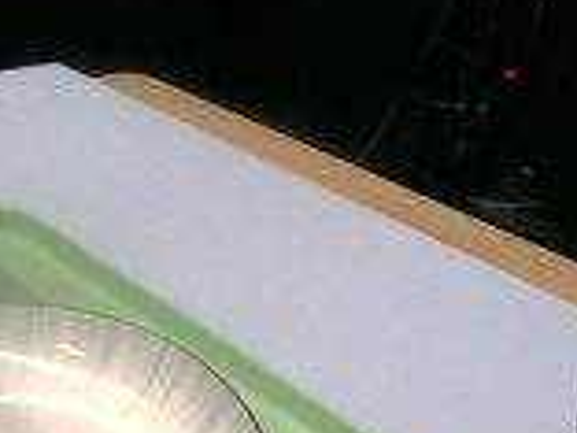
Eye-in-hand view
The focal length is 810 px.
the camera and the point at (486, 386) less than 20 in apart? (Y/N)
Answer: Y
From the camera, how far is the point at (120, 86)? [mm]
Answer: ~742 mm
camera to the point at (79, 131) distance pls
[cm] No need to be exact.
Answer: ~59 cm
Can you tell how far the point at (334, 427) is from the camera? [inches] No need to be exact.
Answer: ~13 in
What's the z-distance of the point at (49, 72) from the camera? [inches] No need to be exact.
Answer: ~28 in
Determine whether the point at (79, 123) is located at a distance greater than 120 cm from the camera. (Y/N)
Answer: N
